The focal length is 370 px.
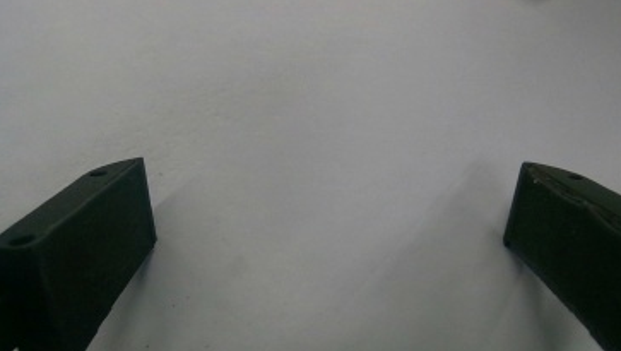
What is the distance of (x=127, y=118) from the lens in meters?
0.113

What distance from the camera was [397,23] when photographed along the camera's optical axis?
0.134 metres

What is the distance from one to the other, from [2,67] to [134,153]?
2.29 inches

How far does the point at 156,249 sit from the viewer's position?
96 mm

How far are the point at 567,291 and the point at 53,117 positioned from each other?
0.140 m

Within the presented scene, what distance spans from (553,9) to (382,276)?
122 mm

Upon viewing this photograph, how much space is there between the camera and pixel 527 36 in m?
0.133

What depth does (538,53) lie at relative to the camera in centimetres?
13.0

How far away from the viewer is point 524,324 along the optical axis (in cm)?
9.1

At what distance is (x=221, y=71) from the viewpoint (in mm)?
122

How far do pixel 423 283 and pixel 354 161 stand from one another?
0.038 meters

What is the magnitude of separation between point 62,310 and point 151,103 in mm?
73

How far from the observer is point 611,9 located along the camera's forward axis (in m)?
0.141

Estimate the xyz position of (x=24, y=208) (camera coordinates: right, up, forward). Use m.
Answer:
(-0.078, -0.009, 0.100)

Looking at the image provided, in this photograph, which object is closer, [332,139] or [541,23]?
[332,139]

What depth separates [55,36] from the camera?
12.6 centimetres

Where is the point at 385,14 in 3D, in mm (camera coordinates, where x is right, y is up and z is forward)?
(27, 58, 136)

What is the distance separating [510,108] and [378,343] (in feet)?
0.275

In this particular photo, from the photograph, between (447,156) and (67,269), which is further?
(447,156)

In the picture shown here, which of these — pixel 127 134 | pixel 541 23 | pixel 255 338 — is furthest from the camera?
pixel 541 23

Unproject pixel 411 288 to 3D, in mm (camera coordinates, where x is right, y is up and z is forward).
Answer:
(26, -29, 94)

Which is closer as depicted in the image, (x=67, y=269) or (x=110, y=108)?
(x=67, y=269)

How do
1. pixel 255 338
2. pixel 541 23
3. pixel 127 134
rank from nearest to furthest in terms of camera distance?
pixel 255 338, pixel 127 134, pixel 541 23
